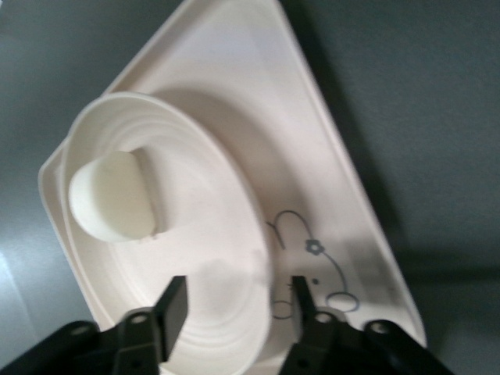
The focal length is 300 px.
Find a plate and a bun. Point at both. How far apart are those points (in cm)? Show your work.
Plate: at (212, 235), depth ≈ 19.9 cm
Bun: at (110, 196), depth ≈ 19.4 cm
Difference across the image ≈ 7.0 cm
Depth difference = 19.9 - 19.4 = 0.5 cm
Total distance = √(difference across the image² + depth difference²) = √(7.0² + 0.5²) = 7.0 cm
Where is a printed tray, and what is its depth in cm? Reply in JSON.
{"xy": [312, 173], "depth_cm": 15.2}
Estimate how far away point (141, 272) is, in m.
0.248
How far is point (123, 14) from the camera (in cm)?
19.8
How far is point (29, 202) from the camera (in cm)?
35.8
